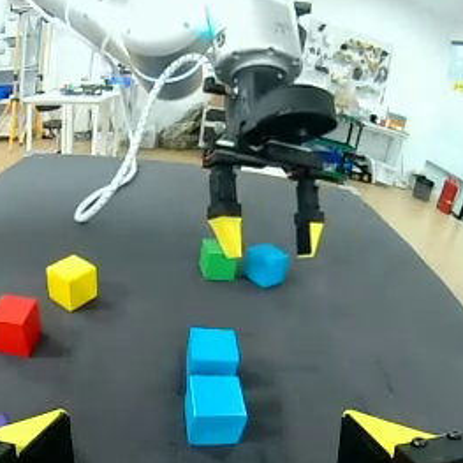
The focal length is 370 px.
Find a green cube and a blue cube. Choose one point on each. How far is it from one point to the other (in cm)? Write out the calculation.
Green cube: at (217, 268), depth ~ 35.4 cm
Blue cube: at (213, 396), depth ~ 20.0 cm
Offset across the image ~ 7.8 cm
Depth offset = 35.4 - 20.0 = 15.4 cm
Straight-line distance = sqrt(offset across the image**2 + depth offset**2) = sqrt(7.8**2 + 15.4**2) = 17.3 cm
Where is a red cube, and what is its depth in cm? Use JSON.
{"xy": [14, 317], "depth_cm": 22.3}
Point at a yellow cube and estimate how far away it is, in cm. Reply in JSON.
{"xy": [73, 277], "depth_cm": 27.4}
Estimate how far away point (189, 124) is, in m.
3.813
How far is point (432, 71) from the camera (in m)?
3.667
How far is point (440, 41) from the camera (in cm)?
341.5
